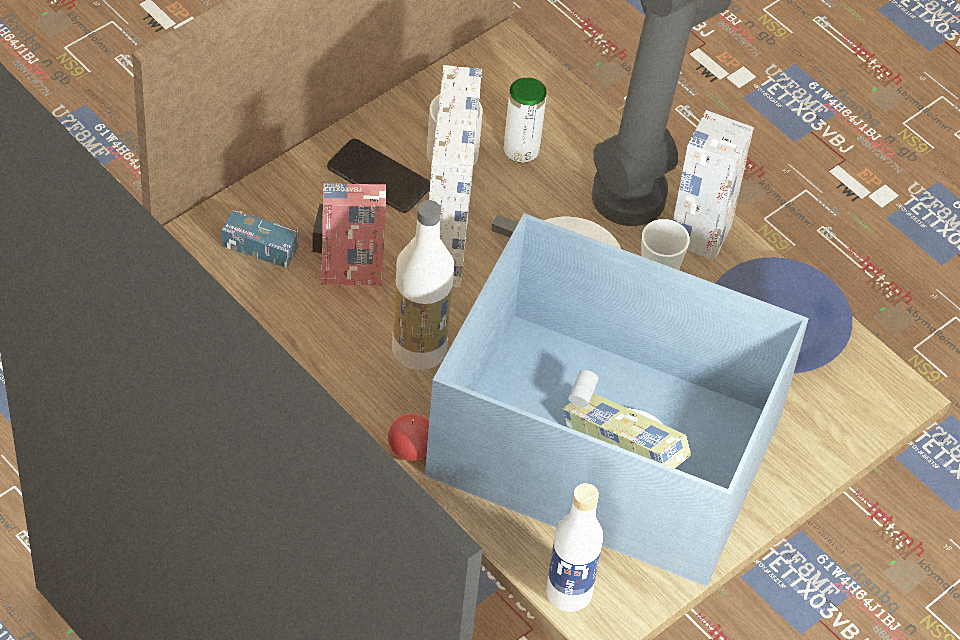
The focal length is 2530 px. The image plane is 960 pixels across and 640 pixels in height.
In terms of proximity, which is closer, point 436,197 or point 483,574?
point 436,197

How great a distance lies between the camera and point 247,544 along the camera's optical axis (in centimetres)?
313.7

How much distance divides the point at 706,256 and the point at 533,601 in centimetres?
62.8

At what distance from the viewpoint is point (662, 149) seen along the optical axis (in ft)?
11.680

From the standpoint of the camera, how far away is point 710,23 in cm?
487.5

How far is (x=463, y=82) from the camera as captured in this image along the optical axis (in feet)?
11.231

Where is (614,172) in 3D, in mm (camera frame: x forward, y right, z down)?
(3566, 190, -208)

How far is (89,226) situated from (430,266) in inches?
19.81

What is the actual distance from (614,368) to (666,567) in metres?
0.324

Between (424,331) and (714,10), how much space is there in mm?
574

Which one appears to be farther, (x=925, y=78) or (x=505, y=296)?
(x=925, y=78)

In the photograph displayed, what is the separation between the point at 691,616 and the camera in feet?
13.389

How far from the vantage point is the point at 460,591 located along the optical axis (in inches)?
105.66

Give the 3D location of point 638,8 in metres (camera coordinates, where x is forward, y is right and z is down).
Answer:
(4.887, 0.306, -0.602)

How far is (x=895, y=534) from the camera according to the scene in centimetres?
419.9

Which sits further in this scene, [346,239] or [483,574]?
[483,574]

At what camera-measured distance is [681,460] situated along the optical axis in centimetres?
327.0

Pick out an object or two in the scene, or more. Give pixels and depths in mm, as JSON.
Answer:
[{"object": "phone", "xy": [379, 170], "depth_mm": 3655}, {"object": "block", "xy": [504, 226], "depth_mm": 3597}]
